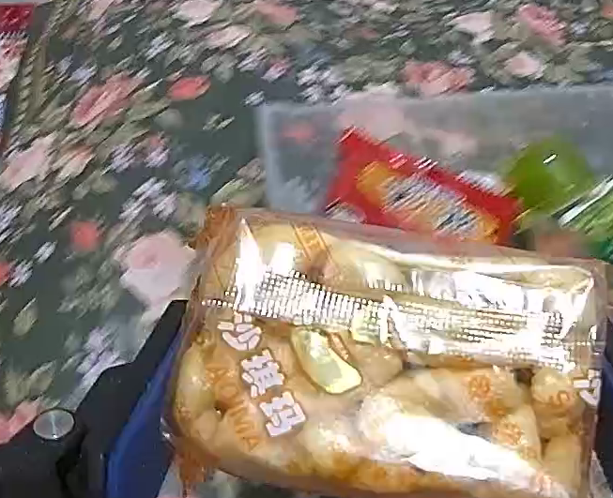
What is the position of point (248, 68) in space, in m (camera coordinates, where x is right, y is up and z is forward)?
(-0.043, 0.126, 0.395)

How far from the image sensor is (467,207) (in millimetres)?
249

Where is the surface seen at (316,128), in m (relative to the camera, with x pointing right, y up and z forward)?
(0.005, 0.058, 0.276)

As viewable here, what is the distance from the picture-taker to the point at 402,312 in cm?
9.3

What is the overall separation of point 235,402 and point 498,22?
0.500 meters

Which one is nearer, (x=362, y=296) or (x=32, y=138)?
(x=362, y=296)

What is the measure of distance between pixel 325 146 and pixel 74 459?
22.6 cm

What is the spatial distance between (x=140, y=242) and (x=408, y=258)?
0.238 m

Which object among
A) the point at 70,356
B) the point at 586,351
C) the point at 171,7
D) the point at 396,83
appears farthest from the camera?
the point at 171,7

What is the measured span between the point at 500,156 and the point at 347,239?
9.87 inches

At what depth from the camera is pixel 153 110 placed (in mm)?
375

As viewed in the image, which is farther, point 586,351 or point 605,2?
point 605,2

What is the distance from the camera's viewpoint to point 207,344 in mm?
95

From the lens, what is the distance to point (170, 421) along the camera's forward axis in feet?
0.306

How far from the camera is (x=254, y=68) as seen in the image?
0.395 metres

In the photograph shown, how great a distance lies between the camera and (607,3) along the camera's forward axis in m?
0.505

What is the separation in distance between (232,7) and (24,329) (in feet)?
1.080

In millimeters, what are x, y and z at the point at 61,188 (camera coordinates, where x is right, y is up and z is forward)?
(-158, 34, 347)

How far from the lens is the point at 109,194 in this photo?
1.065ft

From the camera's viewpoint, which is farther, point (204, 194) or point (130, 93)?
point (130, 93)

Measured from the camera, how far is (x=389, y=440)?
0.286 feet

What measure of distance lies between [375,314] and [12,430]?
0.232m

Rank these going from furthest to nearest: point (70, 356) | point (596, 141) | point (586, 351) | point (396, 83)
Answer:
point (396, 83), point (596, 141), point (70, 356), point (586, 351)
